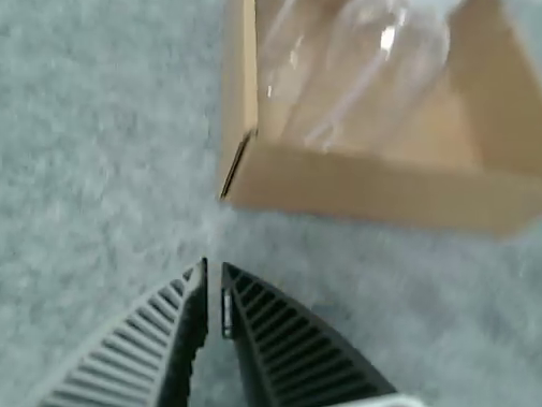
In this photo, of the spot at x=179, y=282 and the spot at x=259, y=146, the one closer to the camera is the spot at x=179, y=282.
The range from the camera to the spot at x=31, y=19 is 214 millimeters.
From the viewpoint of this photo, the spot at x=101, y=293 is 166 millimeters away.
Relative to the camera, the spot at x=60, y=174 sits at a depth of 183 millimeters.
In camera coordinates, the spot at x=34, y=340 has a depth of 156 millimeters.
Relative to the camera, the spot at x=533, y=165 sits at a depth of 222 millimeters.
From the spot at x=60, y=174 to the spot at x=259, y=146 it is 79 millimeters.
